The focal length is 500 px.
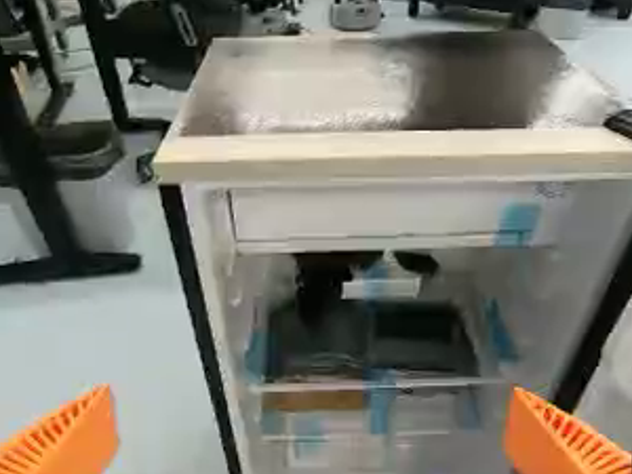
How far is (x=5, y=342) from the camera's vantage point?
134.3 centimetres

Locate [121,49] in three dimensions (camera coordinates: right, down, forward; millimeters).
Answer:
(-697, -665, 1874)

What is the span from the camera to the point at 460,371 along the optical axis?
28.44 inches

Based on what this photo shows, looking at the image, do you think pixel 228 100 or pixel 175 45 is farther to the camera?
pixel 175 45

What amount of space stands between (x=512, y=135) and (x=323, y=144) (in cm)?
17.2

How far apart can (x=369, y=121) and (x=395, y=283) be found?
0.42 meters

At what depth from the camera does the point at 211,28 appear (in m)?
1.77

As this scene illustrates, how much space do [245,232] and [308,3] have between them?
4.34 meters

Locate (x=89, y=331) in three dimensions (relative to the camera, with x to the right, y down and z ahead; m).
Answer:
(-0.627, 0.265, 1.374)

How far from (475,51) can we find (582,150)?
286 millimetres

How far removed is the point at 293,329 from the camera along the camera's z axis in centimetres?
80.0

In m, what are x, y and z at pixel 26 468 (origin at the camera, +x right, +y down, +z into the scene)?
(-0.076, 0.061, 0.127)

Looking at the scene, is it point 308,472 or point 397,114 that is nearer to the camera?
point 397,114

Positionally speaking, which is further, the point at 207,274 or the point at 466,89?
the point at 466,89

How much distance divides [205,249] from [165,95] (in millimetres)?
2529

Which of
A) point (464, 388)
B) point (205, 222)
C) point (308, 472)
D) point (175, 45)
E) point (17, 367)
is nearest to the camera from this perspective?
point (205, 222)

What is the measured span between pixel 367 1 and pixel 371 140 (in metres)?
3.92

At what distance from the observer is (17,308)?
57.20 inches

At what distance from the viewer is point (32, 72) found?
119.61 inches

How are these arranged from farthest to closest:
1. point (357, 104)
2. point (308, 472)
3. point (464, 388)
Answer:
point (308, 472), point (464, 388), point (357, 104)

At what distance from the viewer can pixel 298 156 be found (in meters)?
0.44

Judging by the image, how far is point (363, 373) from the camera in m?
0.75

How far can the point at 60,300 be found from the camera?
1482 mm
